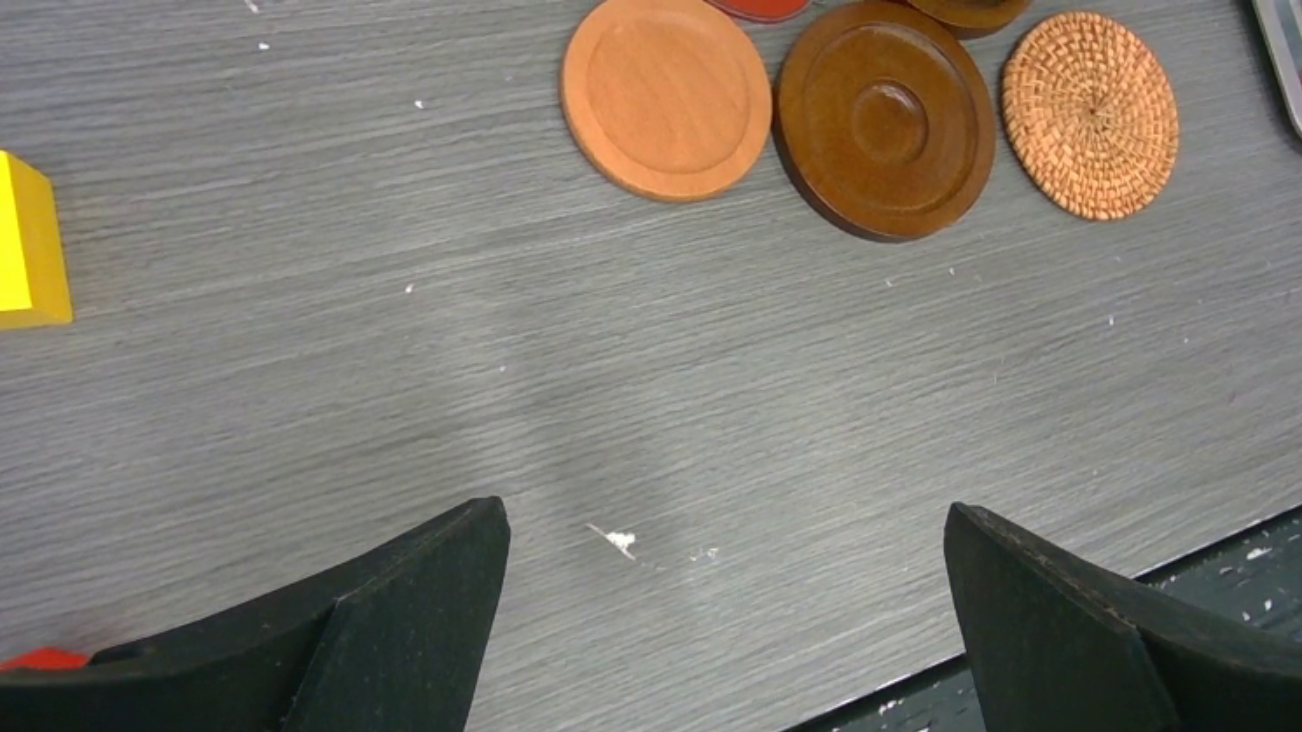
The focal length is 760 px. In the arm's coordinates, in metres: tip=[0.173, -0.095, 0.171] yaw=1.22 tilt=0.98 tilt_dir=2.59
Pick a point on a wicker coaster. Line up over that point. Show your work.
Wicker coaster: at (1089, 100)
Spot straight below the gripper: (611, 495)
Error right in the picture ≈ 0.238 m
Error up in the picture ≈ 0.198 m
Picture right, in the arm's axes = (cos(yaw), sin(yaw)) = (cos(1.22), sin(1.22)) = (0.344, 0.939)
Picture up, in the arm's axes = (-sin(yaw), cos(yaw)) = (-0.939, 0.344)
Move = error right · picture right + error up · picture up = 0.238 · (0.344, 0.939) + 0.198 · (-0.939, 0.344) = (-0.104, 0.292) m
Goal = tip + move = (0.173, -0.095) + (-0.104, 0.292) = (0.069, 0.197) m
Distance to move = √((-0.104)² + 0.292²) = 0.310 m
Lined up before the move (within 0.02 m)? 0.310 ≥ 0.02, so no
